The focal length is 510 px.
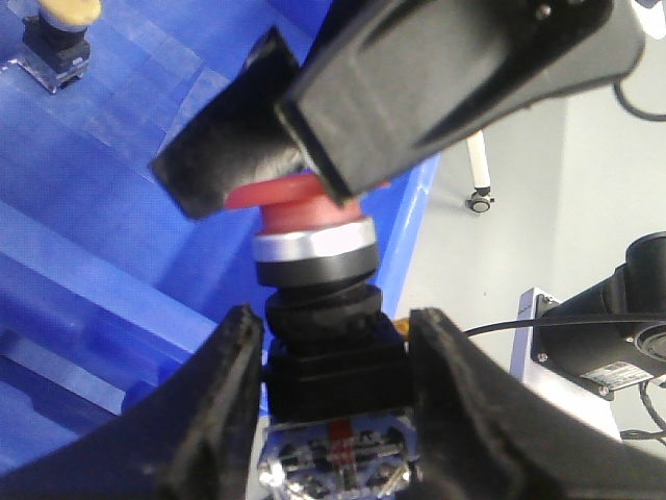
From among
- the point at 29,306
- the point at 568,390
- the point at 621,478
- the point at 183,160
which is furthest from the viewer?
the point at 568,390

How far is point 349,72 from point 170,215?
329 mm

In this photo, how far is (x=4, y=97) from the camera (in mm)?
364

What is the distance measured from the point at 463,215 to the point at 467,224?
0.113 ft

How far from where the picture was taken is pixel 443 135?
0.326 feet

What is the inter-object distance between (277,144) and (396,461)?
0.352 feet

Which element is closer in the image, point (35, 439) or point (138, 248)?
point (35, 439)

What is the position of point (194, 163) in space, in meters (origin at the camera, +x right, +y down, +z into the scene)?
(-0.044, -0.020, 0.161)

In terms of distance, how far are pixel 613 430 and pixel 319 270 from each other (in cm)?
48.6

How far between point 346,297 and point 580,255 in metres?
1.925

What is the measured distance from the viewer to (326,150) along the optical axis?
9.0 cm

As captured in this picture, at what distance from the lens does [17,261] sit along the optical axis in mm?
174

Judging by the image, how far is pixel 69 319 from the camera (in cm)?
19.4

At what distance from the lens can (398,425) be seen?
111 mm

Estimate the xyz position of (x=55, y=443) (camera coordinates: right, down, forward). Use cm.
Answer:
(-8.9, 6.9, 16.4)

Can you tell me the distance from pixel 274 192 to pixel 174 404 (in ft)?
0.157

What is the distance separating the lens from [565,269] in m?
1.764

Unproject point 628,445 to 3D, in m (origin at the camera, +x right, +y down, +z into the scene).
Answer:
(0.039, 0.029, 0.067)

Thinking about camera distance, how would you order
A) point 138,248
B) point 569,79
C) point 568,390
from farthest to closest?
point 568,390 → point 138,248 → point 569,79

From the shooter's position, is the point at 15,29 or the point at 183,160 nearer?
the point at 183,160

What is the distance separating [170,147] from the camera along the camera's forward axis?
0.158 metres

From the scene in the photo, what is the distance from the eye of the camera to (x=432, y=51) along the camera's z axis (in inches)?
3.85

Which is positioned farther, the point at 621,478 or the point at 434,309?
the point at 434,309
